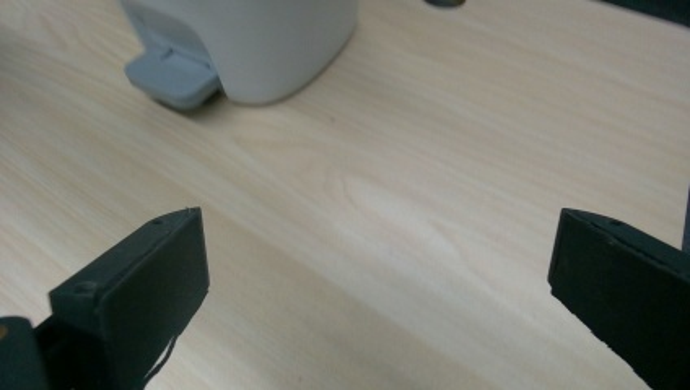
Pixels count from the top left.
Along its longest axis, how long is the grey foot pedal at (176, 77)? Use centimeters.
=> 6.7 centimeters
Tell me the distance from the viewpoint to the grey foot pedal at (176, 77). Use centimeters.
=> 26.5 centimeters
